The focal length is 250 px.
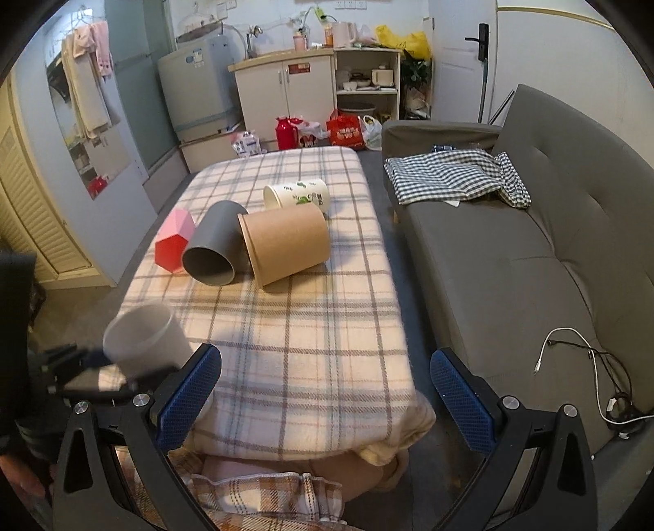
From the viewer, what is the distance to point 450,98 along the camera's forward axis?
1.29 meters

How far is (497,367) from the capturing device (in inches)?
15.17

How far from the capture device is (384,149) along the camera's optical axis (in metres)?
0.94

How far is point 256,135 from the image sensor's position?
1638 millimetres

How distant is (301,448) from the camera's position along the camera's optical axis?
179mm

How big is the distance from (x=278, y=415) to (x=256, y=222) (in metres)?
0.19

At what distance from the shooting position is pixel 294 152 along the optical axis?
55.2 cm

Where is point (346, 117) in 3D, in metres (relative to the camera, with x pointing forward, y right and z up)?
(1.524, 0.135, 1.100)

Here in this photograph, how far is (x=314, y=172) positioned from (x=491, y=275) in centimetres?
47.5

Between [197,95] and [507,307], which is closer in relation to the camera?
[507,307]

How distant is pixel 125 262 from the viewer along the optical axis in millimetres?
1095

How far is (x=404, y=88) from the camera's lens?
1553 millimetres

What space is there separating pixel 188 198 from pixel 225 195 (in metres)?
0.10

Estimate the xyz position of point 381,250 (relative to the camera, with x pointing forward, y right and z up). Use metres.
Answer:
(0.322, 0.071, 0.031)

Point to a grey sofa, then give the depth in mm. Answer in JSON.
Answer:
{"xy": [511, 262], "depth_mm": 540}

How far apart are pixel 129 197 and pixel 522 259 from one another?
1.85m

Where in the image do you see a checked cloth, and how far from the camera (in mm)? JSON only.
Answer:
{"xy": [454, 174], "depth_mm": 746}

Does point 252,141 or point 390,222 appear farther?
point 252,141

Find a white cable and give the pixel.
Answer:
[596,375]

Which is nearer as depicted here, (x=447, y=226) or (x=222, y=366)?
(x=222, y=366)
